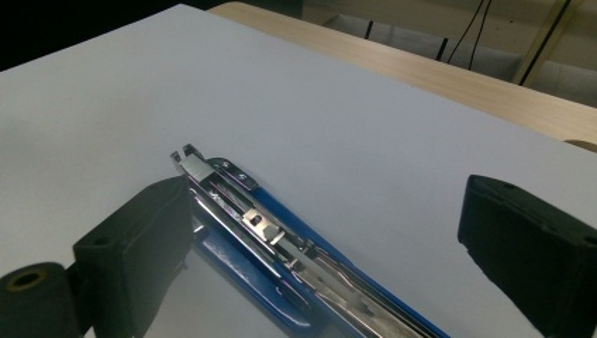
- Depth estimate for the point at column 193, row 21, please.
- From the viewpoint of this photo, the point at column 193, row 21 is 17.0 in away.
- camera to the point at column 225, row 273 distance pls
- Relative to the camera, the point at column 225, row 273 sits at a depth of 7.0 in.
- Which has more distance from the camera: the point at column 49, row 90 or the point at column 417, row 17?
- Comparing how far the point at column 417, row 17 and the point at column 49, row 90 are from the camera, the farther is the point at column 417, row 17.
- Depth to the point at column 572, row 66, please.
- The camera sees the point at column 572, row 66 at a depth of 43.6 in.
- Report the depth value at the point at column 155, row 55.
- The camera depth at the point at column 155, row 55 is 14.5 in.
